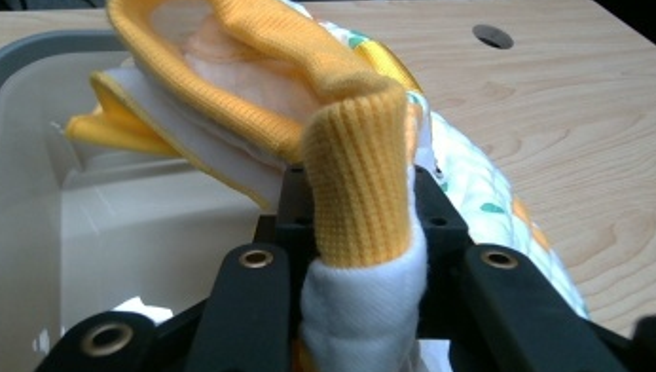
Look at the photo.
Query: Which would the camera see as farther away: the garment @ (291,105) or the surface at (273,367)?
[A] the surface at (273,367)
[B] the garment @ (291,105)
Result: [B]
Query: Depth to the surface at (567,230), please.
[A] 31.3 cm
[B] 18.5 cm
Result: [A]
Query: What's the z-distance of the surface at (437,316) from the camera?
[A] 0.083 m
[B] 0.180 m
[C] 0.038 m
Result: [A]
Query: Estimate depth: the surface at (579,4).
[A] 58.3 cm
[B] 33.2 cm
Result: [A]
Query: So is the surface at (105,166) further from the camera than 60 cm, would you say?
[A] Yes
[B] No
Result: [B]
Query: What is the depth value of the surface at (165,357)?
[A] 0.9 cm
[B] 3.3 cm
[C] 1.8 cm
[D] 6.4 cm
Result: [D]
